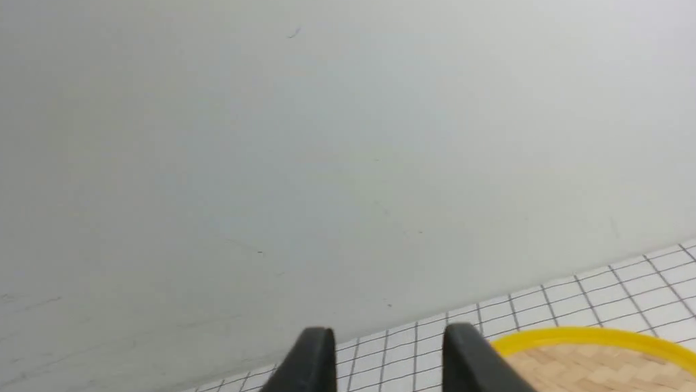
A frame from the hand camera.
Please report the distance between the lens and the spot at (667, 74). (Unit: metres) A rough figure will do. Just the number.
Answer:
0.76
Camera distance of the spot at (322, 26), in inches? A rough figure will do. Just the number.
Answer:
31
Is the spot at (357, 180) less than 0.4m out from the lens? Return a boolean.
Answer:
False
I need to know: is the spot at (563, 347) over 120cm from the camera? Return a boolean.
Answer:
False
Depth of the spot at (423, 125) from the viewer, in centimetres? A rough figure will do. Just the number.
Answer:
83
